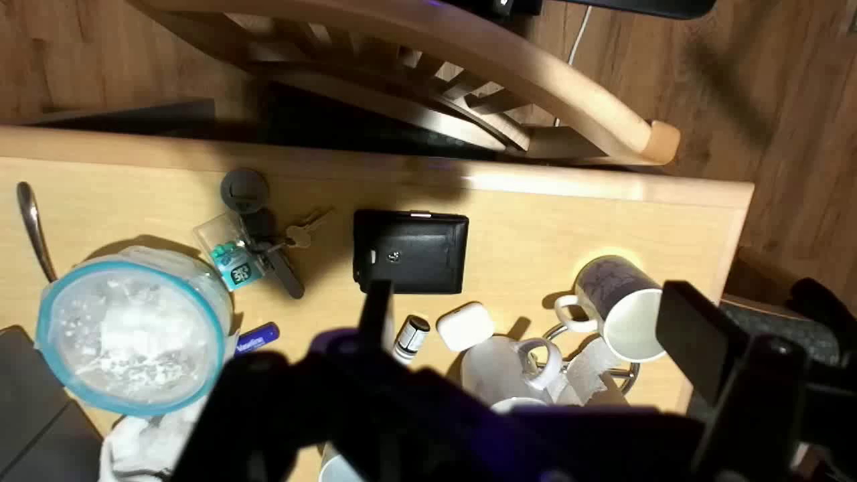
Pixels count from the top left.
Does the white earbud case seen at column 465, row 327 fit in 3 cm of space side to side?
nope
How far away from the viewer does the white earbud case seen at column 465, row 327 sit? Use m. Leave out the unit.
0.541
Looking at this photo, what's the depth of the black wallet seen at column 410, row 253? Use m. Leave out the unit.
0.505
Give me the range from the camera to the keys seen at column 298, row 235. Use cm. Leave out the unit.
50.9
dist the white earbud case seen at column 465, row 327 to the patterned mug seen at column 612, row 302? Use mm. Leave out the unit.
157
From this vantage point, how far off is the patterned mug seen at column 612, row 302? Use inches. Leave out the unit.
18.7
